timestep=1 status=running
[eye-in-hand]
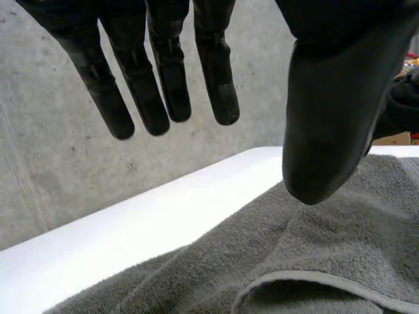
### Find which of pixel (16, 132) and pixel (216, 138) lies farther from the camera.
pixel (216, 138)

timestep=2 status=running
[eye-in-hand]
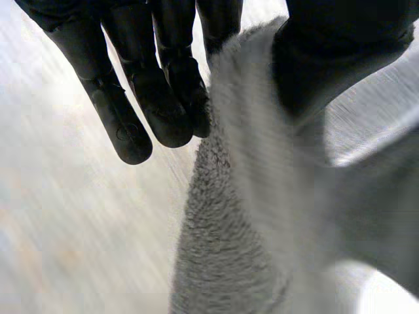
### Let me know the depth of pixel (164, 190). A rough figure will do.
approx. 55 centimetres

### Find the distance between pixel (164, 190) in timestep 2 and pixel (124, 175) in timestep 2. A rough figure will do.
approx. 9 centimetres

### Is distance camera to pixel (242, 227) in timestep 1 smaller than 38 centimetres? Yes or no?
yes

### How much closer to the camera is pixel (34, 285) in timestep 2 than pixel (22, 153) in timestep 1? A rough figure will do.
8 centimetres

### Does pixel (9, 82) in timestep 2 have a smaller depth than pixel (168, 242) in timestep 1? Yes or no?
no

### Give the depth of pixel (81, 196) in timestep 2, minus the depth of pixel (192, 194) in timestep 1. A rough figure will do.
-7 centimetres

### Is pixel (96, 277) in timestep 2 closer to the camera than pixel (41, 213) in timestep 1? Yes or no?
yes

